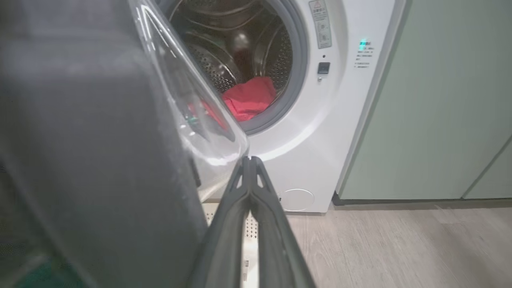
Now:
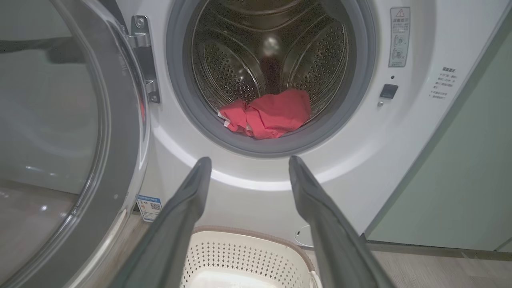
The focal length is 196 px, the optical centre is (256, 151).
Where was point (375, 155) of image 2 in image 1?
[325, 121]
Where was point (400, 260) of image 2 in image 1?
[376, 216]
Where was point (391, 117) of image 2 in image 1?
[331, 89]
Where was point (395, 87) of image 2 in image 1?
[328, 64]
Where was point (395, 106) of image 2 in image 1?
[331, 79]
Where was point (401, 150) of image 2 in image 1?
[345, 115]
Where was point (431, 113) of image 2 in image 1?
[360, 80]
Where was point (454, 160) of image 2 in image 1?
[395, 118]
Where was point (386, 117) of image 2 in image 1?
[327, 89]
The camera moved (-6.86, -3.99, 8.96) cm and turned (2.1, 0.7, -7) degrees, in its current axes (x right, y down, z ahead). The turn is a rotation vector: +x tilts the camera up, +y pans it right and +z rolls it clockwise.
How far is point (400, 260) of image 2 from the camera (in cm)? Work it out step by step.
In image 1: (376, 216)
Lens distortion: too large to triangulate
Estimated depth ≈ 60.8 cm
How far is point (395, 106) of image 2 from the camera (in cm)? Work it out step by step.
In image 1: (331, 79)
Lens distortion: small
With the camera's turn undone = (331, 79) rotated by (-2.1, -0.7, 7) degrees = (335, 97)
Parallax in x = 335 - 395 = -60 px
Pixels from centre = 335 - 256 = 79 px
Depth = (focal length · move right - pixels from centre · move ahead) / parallax = (196 · (-6.86) - 79 · 8.96) / (-60) = (-1344.56 - 707.84) / (-60) = -2052.4 / (-60) = 34.2 cm
